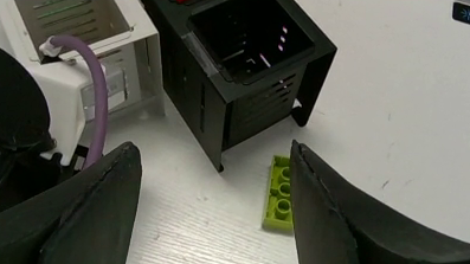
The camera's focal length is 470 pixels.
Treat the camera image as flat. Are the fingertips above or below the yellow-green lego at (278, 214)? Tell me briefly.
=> The fingertips appear above the yellow-green lego at (278, 214) in the camera image.
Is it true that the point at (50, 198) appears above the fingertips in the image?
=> No.
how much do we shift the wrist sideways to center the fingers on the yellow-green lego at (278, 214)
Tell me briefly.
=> It comes to 4.6 cm to the right.
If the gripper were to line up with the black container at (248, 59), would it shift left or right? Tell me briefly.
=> Right.
